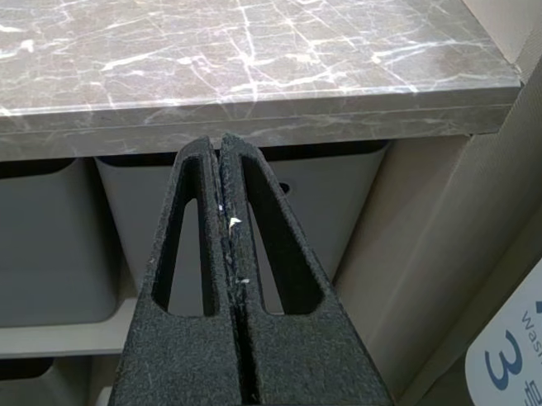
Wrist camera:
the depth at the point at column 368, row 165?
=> around 460 mm
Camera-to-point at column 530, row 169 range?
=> around 379 mm
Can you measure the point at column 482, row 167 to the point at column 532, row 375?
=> around 129 mm
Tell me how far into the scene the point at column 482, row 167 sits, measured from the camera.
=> around 372 mm
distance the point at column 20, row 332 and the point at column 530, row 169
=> around 561 mm
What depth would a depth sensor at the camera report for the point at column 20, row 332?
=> around 621 mm
